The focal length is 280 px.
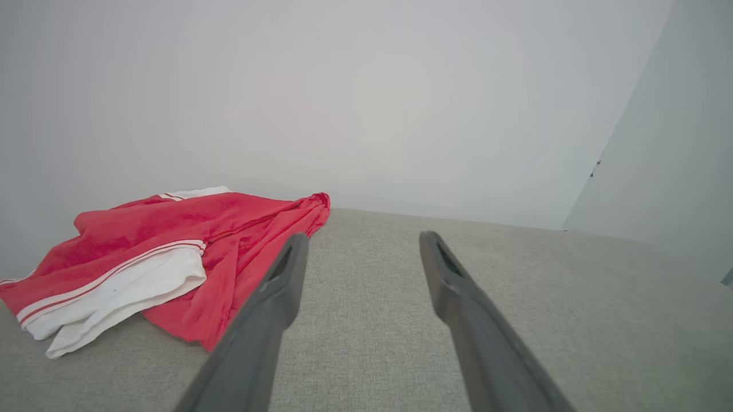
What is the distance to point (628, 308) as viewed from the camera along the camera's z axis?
13.46 inches

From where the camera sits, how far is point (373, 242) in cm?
39.7

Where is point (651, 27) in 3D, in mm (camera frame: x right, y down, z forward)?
(622, -369, 568)

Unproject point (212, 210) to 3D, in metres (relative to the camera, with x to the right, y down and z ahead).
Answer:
(-0.199, 0.017, 0.367)

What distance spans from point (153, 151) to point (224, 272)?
17.76 inches

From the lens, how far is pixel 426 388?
0.225m

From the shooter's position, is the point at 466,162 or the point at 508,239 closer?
the point at 508,239

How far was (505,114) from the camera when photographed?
0.624m

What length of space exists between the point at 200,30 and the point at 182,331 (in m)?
0.500

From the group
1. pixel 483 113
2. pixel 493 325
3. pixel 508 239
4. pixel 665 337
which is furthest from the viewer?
pixel 483 113

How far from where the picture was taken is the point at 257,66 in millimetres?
520

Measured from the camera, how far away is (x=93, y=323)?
220 millimetres

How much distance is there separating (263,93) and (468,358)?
576mm

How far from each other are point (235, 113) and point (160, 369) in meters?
0.464

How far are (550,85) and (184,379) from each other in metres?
0.774

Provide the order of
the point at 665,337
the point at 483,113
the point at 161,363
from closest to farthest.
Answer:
the point at 161,363
the point at 665,337
the point at 483,113

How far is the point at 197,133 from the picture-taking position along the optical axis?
1.842ft

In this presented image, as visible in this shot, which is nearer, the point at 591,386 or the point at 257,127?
the point at 591,386

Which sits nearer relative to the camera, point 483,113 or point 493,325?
point 493,325

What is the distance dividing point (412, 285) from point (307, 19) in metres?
0.480

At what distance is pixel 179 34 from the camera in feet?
1.579

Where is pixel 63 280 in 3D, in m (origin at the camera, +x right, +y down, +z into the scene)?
(-0.297, 0.082, 0.263)

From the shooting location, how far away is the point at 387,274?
336 mm
